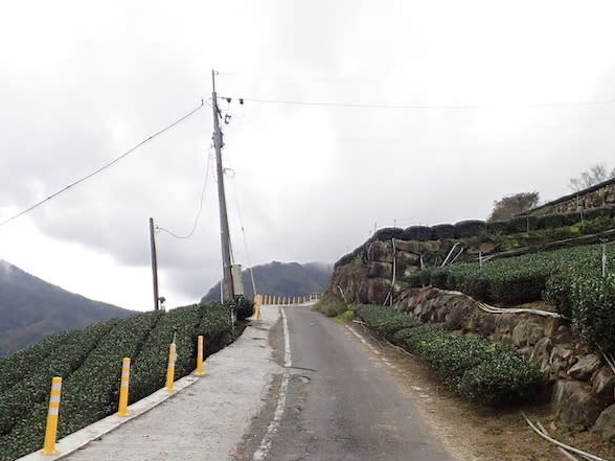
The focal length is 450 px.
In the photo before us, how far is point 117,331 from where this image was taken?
17.1m

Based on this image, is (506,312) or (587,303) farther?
(506,312)

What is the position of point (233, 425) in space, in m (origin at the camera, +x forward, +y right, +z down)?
(7.15, -1.10, 3.04)

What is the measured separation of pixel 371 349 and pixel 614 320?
10490mm

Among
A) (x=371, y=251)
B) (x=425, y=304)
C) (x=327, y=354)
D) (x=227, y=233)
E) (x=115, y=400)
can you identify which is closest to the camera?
(x=115, y=400)

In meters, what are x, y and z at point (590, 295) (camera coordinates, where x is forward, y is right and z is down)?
(6.04, 4.06, 0.94)

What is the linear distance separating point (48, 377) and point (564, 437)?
12.5 m

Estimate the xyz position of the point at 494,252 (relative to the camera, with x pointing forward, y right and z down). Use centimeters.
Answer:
(2269, 980, 118)

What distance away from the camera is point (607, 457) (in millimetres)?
4831

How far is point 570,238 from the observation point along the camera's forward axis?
18.8m

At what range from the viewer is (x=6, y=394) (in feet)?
39.2

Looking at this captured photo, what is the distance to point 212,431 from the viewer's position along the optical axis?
22.5ft

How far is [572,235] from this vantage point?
19.9 metres

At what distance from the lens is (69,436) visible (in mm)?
6701

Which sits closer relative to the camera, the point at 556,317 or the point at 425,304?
the point at 556,317

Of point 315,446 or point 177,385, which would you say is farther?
point 177,385

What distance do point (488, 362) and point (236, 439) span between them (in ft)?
14.6

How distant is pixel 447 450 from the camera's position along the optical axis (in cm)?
597

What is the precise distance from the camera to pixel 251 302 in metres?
21.8

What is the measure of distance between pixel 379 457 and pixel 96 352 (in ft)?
37.6

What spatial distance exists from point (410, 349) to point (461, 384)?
5619 millimetres

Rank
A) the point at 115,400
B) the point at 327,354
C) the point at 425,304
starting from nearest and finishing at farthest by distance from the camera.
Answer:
the point at 115,400 → the point at 327,354 → the point at 425,304

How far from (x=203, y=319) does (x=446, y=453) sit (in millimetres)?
12210
